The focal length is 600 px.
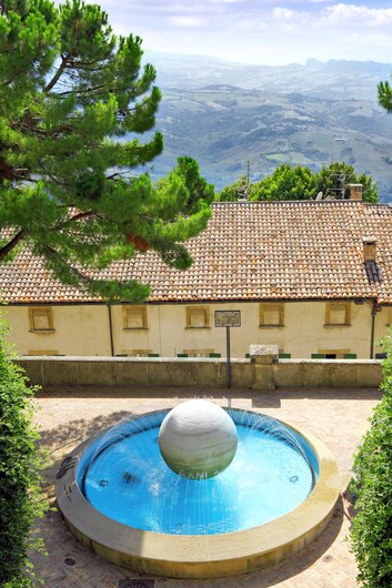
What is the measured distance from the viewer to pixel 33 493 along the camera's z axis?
29.9 feet

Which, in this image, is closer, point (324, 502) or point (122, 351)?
point (324, 502)

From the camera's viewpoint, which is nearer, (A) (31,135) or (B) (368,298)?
(A) (31,135)

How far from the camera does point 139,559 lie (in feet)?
31.4

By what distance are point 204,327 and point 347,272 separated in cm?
618

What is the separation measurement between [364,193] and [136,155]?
49.2 metres

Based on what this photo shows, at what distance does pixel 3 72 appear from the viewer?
41.2 ft

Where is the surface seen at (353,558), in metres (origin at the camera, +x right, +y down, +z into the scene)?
(2.59, 4.34, 9.87)

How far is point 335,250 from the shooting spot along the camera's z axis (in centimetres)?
2528

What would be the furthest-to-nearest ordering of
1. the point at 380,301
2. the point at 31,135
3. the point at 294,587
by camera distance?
the point at 380,301, the point at 31,135, the point at 294,587

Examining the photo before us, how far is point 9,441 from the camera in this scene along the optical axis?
7.29m

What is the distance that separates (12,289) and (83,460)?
13.5 metres

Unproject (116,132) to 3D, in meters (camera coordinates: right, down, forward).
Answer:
(-2.10, -4.25, 15.77)

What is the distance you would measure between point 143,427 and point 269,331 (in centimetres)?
1101

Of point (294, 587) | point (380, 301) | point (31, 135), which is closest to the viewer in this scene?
point (294, 587)

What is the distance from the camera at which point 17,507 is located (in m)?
7.44

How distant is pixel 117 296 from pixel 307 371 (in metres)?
5.43

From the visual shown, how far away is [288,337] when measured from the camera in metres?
24.4

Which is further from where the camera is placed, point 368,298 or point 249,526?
point 368,298

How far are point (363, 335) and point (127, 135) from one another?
1301cm

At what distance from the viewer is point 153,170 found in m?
16.0

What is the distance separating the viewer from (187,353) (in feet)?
81.6

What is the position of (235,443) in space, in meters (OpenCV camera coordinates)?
(0.77, 2.86, 11.55)
